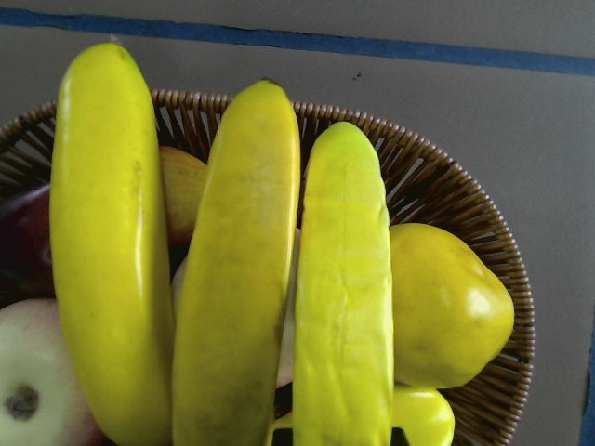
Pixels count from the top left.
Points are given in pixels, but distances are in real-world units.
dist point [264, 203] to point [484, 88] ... 17.0 cm
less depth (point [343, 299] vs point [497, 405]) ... point [343, 299]
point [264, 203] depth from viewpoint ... 15.4 cm
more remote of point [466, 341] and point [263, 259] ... point [466, 341]
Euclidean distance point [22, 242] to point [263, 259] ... 12.2 cm
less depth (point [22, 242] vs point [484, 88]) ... point [22, 242]
